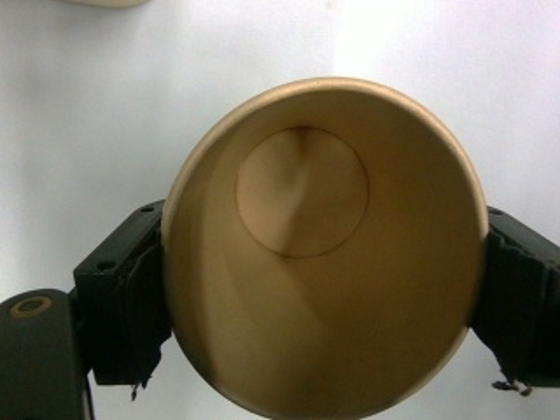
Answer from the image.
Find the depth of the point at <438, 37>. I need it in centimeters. Relative to the camera, the point at <438, 37> sits at a depth of 15.9 centimetres.
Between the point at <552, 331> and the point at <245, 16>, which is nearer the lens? In the comparison between the point at <245, 16> and the point at <552, 331>, the closer to the camera is the point at <552, 331>.
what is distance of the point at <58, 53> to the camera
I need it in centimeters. The distance between the lens and the point at <58, 53> is 15.4 centimetres.
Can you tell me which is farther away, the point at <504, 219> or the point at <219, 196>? Looking at the point at <504, 219> and the point at <219, 196>, the one further back is the point at <219, 196>.
